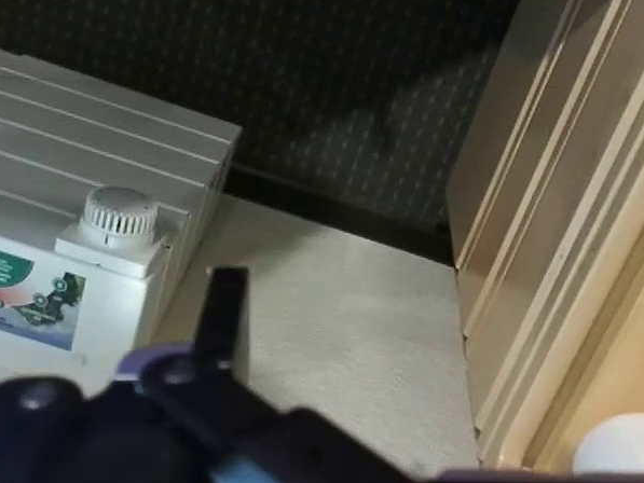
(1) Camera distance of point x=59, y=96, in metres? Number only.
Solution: 0.983
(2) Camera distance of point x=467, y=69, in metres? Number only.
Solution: 1.187
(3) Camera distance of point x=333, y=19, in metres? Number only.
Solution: 1.176
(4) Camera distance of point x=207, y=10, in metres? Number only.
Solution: 1.191
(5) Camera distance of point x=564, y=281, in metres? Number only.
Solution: 0.572
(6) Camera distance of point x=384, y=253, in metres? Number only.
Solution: 1.202
